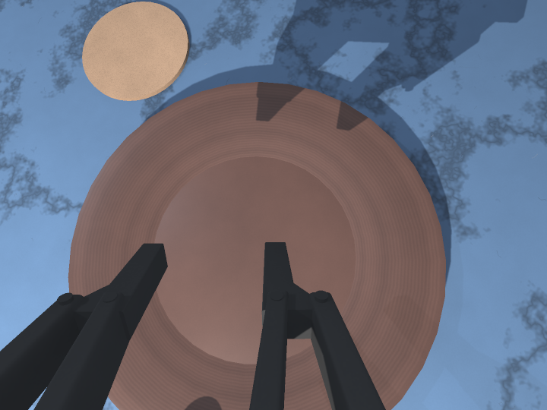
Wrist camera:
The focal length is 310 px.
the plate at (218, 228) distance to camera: 235 millimetres.
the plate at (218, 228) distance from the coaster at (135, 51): 176 millimetres.
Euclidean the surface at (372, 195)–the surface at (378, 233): 28 millimetres.
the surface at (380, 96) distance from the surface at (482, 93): 79 millimetres.
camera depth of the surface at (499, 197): 227 millimetres.
